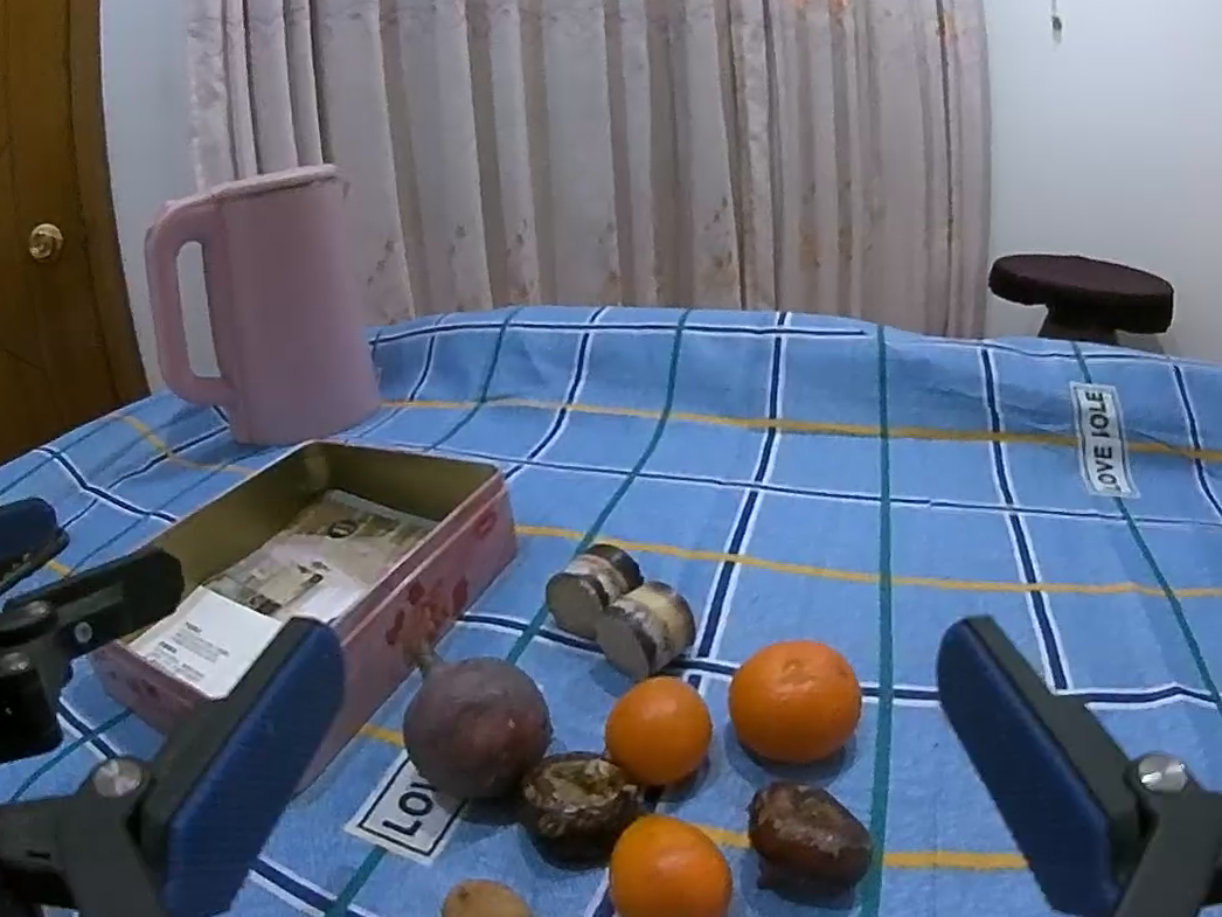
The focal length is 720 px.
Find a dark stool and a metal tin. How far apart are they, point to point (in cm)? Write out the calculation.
Dark stool: at (1089, 298), depth ≈ 174.0 cm
Metal tin: at (647, 630), depth ≈ 27.1 cm
Offset across the image ≈ 136.7 cm
Depth offset = 174.0 − 27.1 = 146.9 cm
Straight-line distance = √(offset across the image² + depth offset²) = √(136.7² + 146.9²) = 200.7 cm
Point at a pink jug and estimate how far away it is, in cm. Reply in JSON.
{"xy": [291, 376], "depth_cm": 52.6}
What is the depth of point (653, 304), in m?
1.591
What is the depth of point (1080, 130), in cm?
205.4
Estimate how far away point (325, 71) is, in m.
1.009
